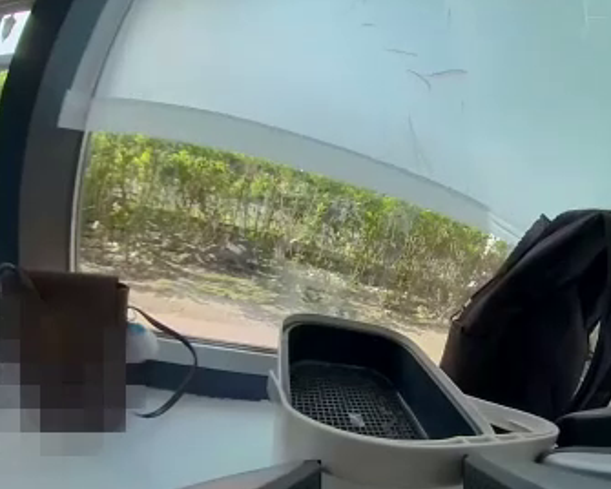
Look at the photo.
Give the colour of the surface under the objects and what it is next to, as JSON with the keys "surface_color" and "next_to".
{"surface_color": "white", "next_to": "window"}
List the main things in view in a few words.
window, hedge outside, brown bag with strap, beige container with dark mesh, black bag
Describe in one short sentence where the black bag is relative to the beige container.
The black bag is to the right of the beige container.
Using depth, how far is the point at x=529, y=391 from the point at x=593, y=464? In m, please. Leave out the unit.
0.364
The point at x=529, y=391 vs the point at x=593, y=464: is the first one farther from the camera? (yes/no)
yes
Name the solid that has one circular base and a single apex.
a cone
